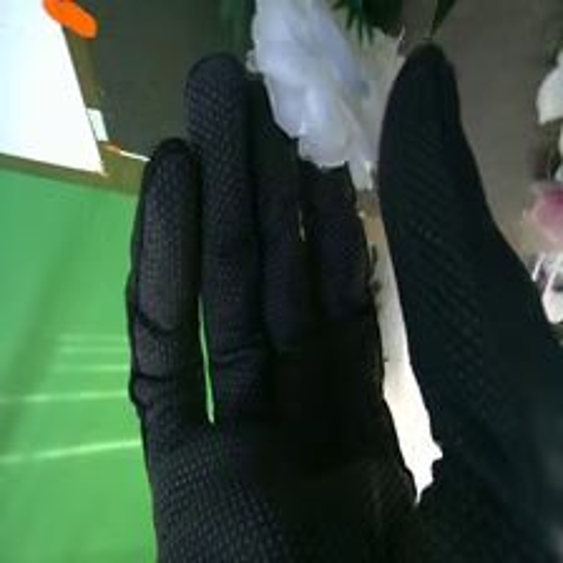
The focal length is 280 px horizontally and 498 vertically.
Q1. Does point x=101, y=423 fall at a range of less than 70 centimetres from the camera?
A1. No.

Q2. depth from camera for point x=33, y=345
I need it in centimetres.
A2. 96.5 centimetres.

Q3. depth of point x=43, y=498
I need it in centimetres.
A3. 98.6 centimetres.

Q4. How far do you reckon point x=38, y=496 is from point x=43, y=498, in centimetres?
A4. 1.6 centimetres.

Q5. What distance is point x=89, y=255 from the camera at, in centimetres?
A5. 103.8 centimetres.

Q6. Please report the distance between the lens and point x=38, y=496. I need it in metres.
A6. 0.980 metres.

